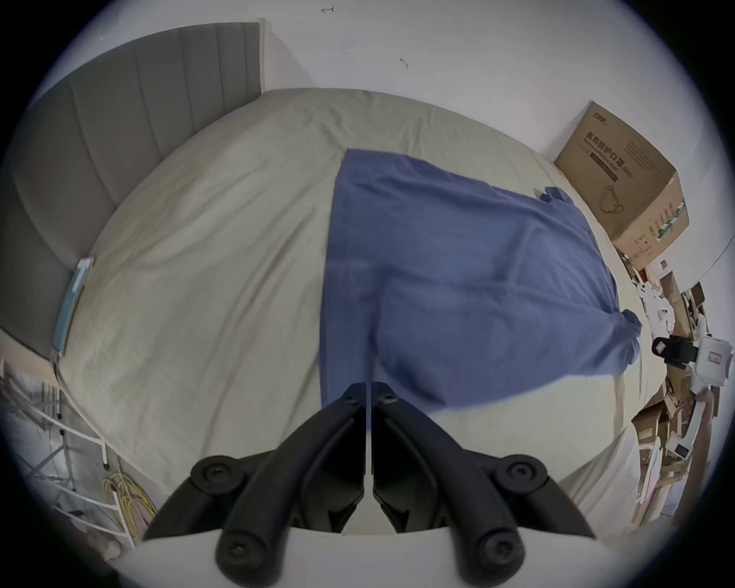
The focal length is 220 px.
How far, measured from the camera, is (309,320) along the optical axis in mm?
175

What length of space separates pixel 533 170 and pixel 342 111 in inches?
24.32

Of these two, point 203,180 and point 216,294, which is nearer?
point 216,294

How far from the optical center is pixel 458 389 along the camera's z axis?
6.59 inches

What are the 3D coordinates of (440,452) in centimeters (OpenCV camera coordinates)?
(2.2, 4.9, 5.4)

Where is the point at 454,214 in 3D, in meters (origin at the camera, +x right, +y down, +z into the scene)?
(0.120, -0.112, 0.274)

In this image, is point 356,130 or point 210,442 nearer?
point 210,442

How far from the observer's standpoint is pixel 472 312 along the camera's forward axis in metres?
0.205

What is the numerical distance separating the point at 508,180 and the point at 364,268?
1.448 feet

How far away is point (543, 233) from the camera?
291mm

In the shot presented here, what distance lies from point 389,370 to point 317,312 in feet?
0.249

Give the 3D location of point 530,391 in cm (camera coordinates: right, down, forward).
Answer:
(17.5, 10.3, 17.7)

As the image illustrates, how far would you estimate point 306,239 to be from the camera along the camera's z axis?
0.705 ft

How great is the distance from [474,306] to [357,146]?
0.329m

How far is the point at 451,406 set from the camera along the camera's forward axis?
6.32 inches

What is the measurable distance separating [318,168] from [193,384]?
0.307m

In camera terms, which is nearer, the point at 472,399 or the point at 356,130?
the point at 472,399

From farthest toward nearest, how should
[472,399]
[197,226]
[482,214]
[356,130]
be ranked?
[356,130] → [482,214] → [197,226] → [472,399]

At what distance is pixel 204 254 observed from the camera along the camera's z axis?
18.9 centimetres

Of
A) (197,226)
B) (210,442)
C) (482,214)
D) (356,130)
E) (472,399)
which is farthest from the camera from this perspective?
(356,130)

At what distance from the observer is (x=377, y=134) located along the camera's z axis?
1.223 ft

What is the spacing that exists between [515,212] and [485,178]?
0.114 metres

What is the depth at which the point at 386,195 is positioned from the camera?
0.866 ft
